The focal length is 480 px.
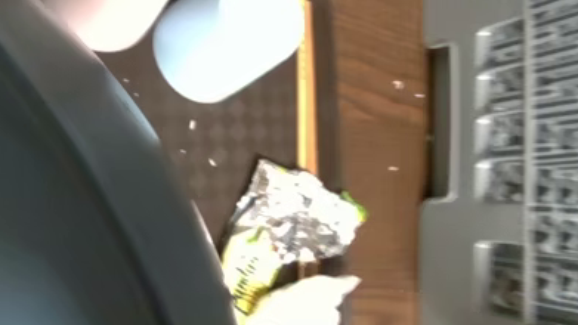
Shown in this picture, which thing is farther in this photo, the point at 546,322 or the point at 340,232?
the point at 546,322

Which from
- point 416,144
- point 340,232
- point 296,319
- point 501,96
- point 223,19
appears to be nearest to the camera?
point 223,19

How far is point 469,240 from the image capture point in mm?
443

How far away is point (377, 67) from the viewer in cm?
45.9

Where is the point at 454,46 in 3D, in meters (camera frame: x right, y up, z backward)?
(0.153, 0.108, -0.472)

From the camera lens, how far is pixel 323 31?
1.349ft

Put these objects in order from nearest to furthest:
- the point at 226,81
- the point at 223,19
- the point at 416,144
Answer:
the point at 223,19 → the point at 226,81 → the point at 416,144

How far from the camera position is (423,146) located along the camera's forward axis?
1.607 ft

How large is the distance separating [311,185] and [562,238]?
1.270 ft

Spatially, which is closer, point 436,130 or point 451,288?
point 451,288

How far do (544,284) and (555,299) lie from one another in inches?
1.10

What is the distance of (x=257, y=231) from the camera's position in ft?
1.165

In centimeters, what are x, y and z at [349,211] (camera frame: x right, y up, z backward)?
(4.7, -4.0, -39.3)

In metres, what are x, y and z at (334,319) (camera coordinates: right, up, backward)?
(0.035, -0.124, -0.378)

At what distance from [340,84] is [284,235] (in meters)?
0.147

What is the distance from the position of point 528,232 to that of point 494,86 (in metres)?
0.130

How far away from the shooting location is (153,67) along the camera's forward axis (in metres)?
0.324

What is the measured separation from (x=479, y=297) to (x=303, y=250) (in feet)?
0.556

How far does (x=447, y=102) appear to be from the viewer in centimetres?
47.9

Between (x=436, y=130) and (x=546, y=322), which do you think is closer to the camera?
(x=436, y=130)

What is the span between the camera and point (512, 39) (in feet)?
1.433

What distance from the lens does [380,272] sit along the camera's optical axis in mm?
445

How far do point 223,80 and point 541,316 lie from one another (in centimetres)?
47.2
